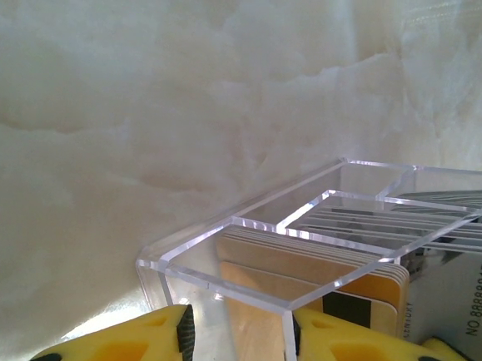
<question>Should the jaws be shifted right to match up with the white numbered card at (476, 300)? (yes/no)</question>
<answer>yes</answer>
